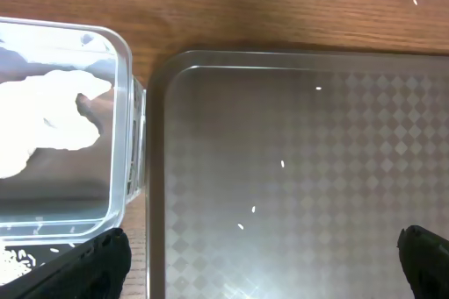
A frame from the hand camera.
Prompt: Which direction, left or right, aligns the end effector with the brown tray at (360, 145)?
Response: right

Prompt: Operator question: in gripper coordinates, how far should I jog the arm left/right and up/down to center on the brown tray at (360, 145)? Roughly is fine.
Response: right by 0.10 m, down by 0.06 m

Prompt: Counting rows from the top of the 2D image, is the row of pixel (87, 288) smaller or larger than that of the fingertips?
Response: larger

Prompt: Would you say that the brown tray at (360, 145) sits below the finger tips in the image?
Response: no

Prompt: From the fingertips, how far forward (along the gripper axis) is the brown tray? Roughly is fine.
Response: approx. 0.20 m

